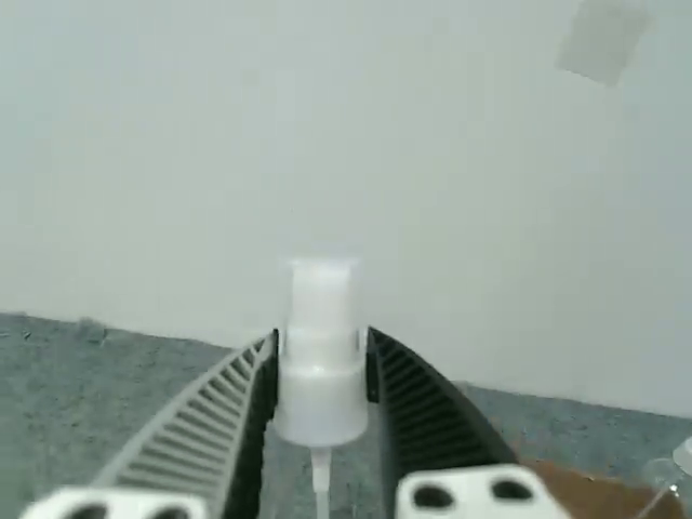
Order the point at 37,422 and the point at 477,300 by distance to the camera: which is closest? the point at 37,422
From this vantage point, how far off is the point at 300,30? roughly 15.5 in
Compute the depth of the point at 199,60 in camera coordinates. roughly 15.8 in
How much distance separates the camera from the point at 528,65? roughly 16.0 in
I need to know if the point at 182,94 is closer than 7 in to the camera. no
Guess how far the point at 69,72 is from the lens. roughly 16.0 in
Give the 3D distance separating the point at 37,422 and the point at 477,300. roughly 16.3 in
